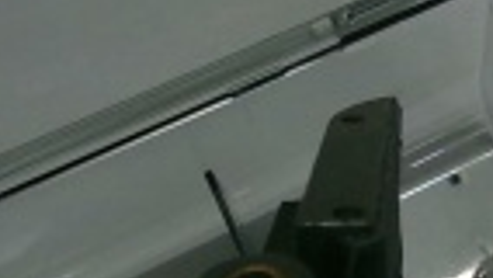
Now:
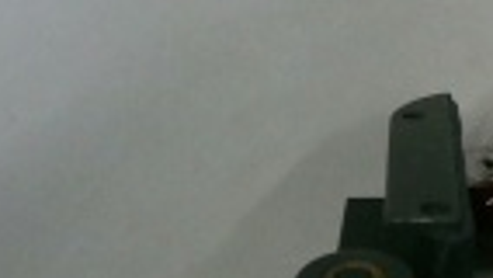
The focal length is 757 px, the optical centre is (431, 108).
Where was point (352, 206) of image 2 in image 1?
on the gripper
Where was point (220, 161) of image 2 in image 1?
out of view
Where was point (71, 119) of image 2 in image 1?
out of view
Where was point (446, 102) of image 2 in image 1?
on the gripper
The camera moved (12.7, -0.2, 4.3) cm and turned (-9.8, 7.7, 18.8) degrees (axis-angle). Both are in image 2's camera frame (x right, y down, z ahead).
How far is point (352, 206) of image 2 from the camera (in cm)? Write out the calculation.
Same point in image 1: it moves with the camera, so can't triangulate
Estimated depth ≈ 8.6 cm
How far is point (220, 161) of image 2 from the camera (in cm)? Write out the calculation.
Same point in image 1: out of view, so can't triangulate
Estimated depth ≈ 12.0 cm
